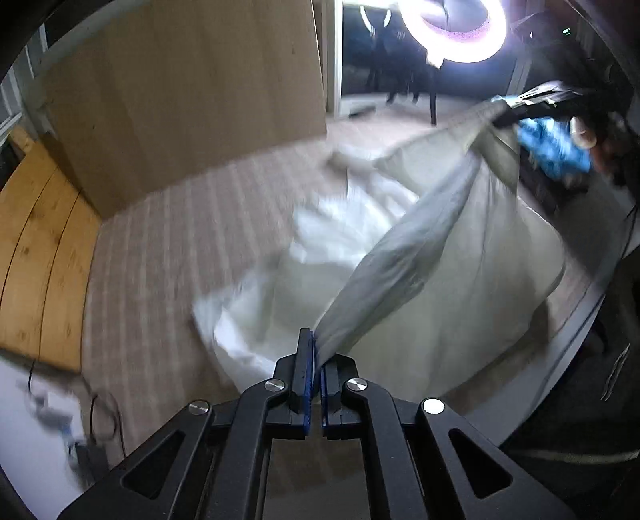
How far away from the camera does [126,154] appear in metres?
0.340

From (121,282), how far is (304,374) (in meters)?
0.400

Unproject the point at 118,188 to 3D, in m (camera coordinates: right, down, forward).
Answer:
(-0.425, -0.171, 0.380)

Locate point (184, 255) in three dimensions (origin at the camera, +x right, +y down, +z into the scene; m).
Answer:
(-0.203, -0.020, 0.340)

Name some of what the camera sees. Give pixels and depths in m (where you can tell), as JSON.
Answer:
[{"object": "bright ring light", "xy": [456, 36]}, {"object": "white garment", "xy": [459, 280]}, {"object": "wooden board", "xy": [36, 256]}, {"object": "blue cloth", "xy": [551, 147]}, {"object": "tan headboard panel", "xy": [192, 100], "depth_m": 0.330}]

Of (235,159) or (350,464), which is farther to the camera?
(235,159)

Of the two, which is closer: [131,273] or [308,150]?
[131,273]

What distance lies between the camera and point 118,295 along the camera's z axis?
306 millimetres

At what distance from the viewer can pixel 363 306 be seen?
113mm

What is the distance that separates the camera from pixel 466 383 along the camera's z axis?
23.4 cm

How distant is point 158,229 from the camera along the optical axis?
0.368 metres

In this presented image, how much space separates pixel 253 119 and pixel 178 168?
7.18 inches

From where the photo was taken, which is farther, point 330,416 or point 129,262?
point 129,262

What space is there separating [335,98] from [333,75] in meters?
0.068

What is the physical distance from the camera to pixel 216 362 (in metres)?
0.267

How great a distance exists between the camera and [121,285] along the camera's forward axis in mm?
314

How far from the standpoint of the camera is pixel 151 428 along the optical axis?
21.3cm

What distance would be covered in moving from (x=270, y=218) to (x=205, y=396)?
0.876ft
